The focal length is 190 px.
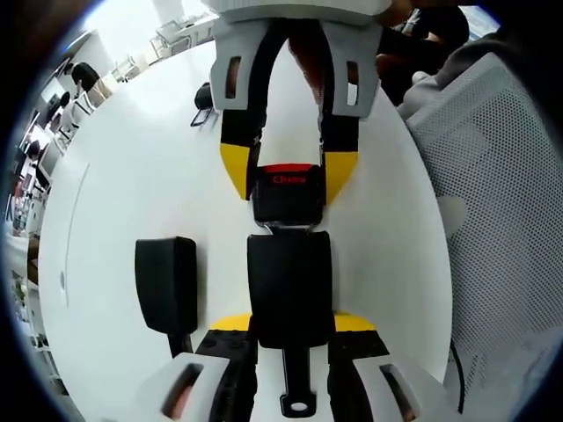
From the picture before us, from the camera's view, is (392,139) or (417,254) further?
(392,139)

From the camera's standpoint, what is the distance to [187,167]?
158 mm

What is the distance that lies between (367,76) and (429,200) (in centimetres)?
12.3

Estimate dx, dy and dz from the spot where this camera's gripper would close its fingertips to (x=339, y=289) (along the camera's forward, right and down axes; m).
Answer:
(0.006, 0.031, -0.013)

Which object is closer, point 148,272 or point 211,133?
point 148,272

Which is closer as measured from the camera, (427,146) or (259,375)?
(259,375)

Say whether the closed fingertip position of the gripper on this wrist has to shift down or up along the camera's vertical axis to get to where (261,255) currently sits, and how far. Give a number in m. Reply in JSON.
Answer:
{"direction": "up", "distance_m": 0.041}

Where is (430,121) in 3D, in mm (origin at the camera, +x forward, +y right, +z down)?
(145, 162, -118)

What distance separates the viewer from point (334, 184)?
0.123m

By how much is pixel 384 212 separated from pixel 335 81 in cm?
10.4

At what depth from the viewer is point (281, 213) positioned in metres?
0.122

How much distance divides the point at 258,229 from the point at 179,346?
0.372 ft

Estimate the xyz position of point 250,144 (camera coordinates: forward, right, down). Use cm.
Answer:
(10.6, -2.5, -4.9)

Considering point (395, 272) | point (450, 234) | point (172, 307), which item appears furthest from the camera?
point (450, 234)

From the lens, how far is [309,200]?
0.398ft

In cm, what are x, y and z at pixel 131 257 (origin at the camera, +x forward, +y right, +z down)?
(13.3, -15.8, 3.3)

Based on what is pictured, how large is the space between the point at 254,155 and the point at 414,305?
0.165 metres

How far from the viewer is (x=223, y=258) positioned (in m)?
0.131

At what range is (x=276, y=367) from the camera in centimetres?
10.5

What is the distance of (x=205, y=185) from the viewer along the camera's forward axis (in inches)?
5.91

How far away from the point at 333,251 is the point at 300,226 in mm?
30

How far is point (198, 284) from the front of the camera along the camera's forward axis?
125 mm

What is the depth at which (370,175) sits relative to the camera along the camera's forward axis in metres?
0.147

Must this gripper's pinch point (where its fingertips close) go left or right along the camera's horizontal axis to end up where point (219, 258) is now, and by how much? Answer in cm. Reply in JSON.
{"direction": "left", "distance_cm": 5.6}

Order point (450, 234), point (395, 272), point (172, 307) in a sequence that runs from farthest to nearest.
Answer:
point (450, 234), point (395, 272), point (172, 307)

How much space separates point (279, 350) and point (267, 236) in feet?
0.271

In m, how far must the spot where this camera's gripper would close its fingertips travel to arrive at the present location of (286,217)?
0.063
